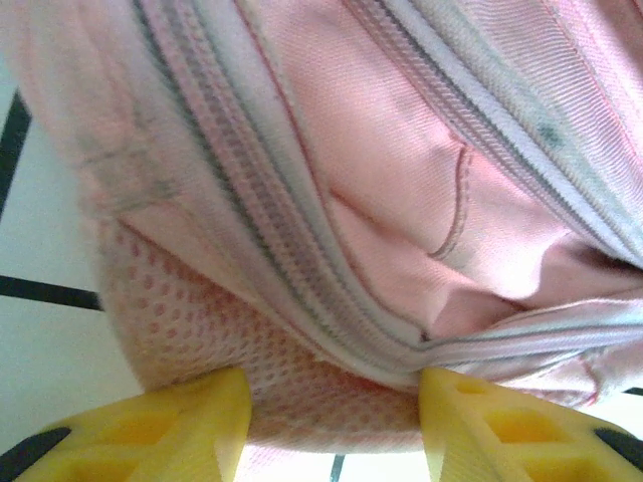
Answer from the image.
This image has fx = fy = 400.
(1) Estimate the true distance between point <446, 171> and point <532, 64>. Answer in cm.
Solution: 2.7 centimeters or so.
(2) Depth of point <418, 194> from the viewer (cm)?
Solution: Around 8.4 centimeters.
(3) What's the camera's distance to point <196, 89> (cm)?
Solution: Approximately 6.5 centimeters.
(4) Point <269, 127> or point <344, 440>: which one is nearer the camera?
Solution: Point <269, 127> is nearer the lens.
(5) Depth of point <446, 171> from the viewer (cm)?
Solution: It's roughly 8.6 centimeters from the lens.
(6) What depth would a depth sensor at the camera report for point <51, 163> (cm)?
Solution: I'd say 8.1 centimeters.
(7) What distance separates point <51, 163> from point <269, 127> (cm)?
Solution: About 4.8 centimeters.
